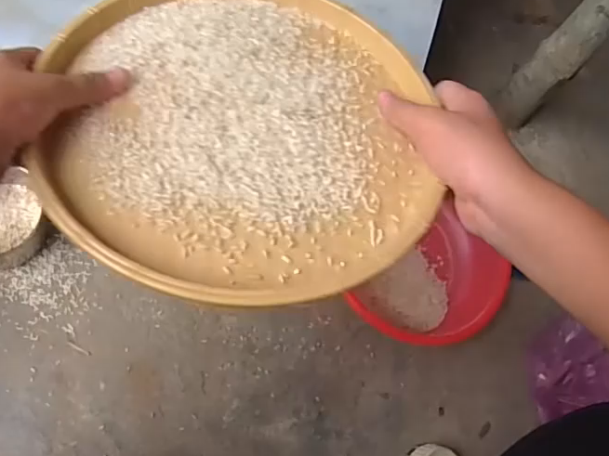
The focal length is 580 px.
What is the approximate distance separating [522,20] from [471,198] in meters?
0.888

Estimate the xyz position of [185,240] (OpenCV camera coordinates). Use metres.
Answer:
(-0.065, 0.007, 0.310)

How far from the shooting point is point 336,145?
363 mm

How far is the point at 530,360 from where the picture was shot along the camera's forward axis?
0.780m

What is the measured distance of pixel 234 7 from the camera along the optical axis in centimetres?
41.3

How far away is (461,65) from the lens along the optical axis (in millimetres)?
980

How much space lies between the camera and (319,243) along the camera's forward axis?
32.6 cm

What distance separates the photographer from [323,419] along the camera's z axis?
0.669 m

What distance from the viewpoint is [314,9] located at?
1.401ft

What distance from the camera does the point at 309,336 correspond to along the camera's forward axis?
706mm

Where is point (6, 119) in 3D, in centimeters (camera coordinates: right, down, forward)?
(-15.6, -6.3, 27.6)

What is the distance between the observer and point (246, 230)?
1.051 feet

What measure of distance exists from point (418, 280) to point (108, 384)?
418mm

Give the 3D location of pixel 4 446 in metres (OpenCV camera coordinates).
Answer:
(-0.339, 0.253, 0.560)
